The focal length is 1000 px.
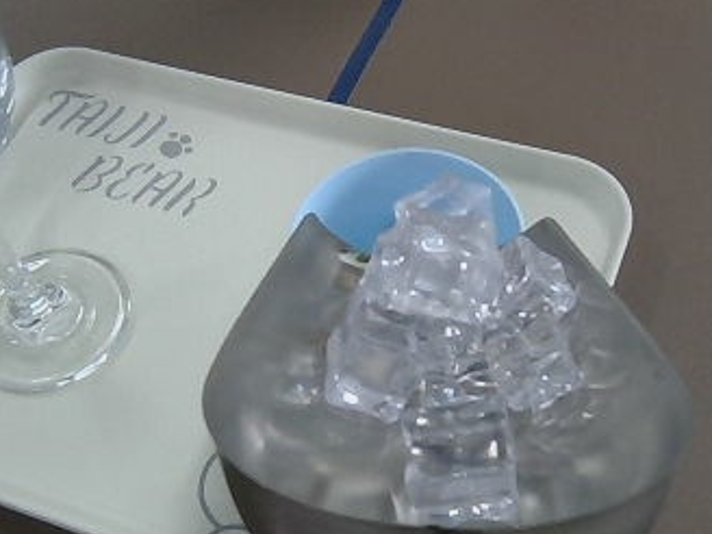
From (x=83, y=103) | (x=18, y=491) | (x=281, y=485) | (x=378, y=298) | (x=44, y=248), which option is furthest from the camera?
(x=83, y=103)

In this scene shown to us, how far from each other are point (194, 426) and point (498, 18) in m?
0.257

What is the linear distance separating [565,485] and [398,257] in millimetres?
49

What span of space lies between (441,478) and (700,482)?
0.816 feet

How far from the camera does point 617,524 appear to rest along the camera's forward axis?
140mm

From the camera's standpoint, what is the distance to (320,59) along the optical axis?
1.656ft

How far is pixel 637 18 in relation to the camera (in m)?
0.497

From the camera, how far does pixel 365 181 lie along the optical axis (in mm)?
350

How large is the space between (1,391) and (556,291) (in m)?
0.305

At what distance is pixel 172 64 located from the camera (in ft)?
1.691

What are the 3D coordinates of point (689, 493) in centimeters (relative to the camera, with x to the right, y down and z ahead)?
(12.0, 8.1, 35.2)

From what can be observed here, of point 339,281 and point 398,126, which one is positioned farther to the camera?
point 398,126

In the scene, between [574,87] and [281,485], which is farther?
[574,87]

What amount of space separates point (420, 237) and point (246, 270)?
0.267 m

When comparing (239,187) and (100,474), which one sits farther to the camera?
(239,187)

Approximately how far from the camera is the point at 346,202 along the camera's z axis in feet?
1.149

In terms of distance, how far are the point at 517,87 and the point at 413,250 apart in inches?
12.87

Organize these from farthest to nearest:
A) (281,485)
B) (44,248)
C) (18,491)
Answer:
(44,248), (18,491), (281,485)

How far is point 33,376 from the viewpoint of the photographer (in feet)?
1.339

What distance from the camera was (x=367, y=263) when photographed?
170 mm

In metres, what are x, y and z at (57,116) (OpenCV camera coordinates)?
(-0.145, -0.072, 0.500)

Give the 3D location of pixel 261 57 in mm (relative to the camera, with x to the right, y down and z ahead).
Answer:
(-47, -103, 510)

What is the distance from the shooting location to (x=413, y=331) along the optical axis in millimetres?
158
